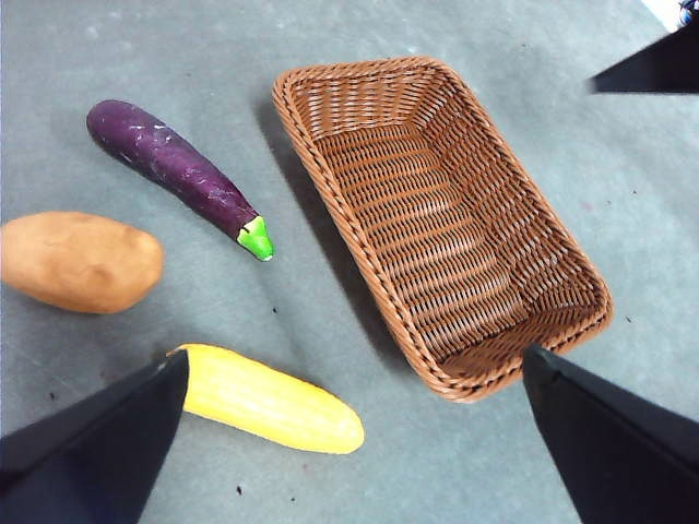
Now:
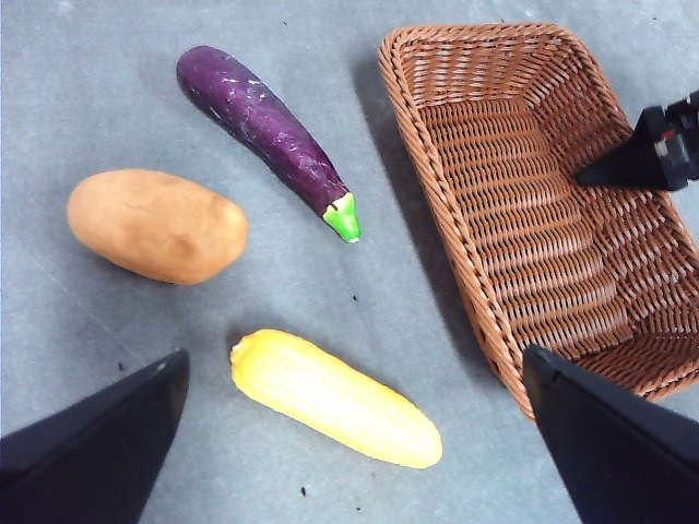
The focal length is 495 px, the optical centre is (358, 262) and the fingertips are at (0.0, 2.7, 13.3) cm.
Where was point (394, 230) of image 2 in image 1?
[307, 247]
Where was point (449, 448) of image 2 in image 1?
[374, 433]
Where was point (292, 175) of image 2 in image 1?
[203, 205]
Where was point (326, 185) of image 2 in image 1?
[236, 211]
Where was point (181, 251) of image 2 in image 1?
[100, 280]
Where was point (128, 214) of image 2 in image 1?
[45, 251]
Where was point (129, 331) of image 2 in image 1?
[58, 362]
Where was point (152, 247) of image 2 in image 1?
[71, 278]
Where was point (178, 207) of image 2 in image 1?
[93, 241]
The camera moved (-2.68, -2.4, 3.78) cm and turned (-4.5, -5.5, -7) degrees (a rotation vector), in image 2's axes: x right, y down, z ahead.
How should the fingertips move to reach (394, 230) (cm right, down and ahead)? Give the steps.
Match in image 1: (307, 247)
Lens distortion: small
Without the rotation = (307, 247) rotated by (4.5, 5.5, 7) degrees = (359, 205)
Parallax in x = 359 − 394 = -35 px
Pixels from centre = 359 − 358 = 1 px
Depth = (focal length × move right − pixels from centre × move ahead) ÷ parallax = (495 × (-2.68) − 1 × 3.78) ÷ (-35) = (-1326.6 − 3.78) ÷ (-35) = -1330.38 ÷ (-35) = 38.0 cm
Right of the camera = (x − centre x) × depth ÷ focal length = (394 − 358) × 38.0 ÷ 495 = 2.8 cm
Down from the camera = (y − centre y) × depth ÷ focal length = (230 − 262) × 38.0 ÷ 495 = -2.5 cm
From the fingertips = (right, down, depth) − fingertips = (2.8, -2.5, 38.0) − (0.0, 2.7, 13.3) = (2.8, -5.2, 24.7) cm
Between the fingers? no
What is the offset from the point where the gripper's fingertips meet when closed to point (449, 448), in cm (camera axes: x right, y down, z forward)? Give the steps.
Match in image 1: (374, 433)
Lens distortion: small
Without the rotation = (374, 433) rotated by (4.5, 5.5, 7) degrees = (402, 395)
Parallax in y = 395 − 448 = -53 px
Pixels from centre = 395 − 262 = 133 px
Depth = (focal length × move down − pixels from centre × move ahead) ÷ parallax = (495 × (-2.4) − 133 × 3.78) ÷ (-53) = (-1188 − 502.74) ÷ (-53) = -1690.74 ÷ (-53) = 31.9 cm
Right of the camera = (x − centre x) × depth ÷ focal length = (449 − 358) × 31.9 ÷ 495 = 5.9 cm
Down from the camera = (y − centre y) × depth ÷ focal length = (448 − 262) × 31.9 ÷ 495 = 12.0 cm
From the fingertips = (right, down, depth) − fingertips = (5.9, 12.0, 31.9) − (0.0, 2.7, 13.3) = (5.9, 9.3, 18.6) cm
Between the fingers? no
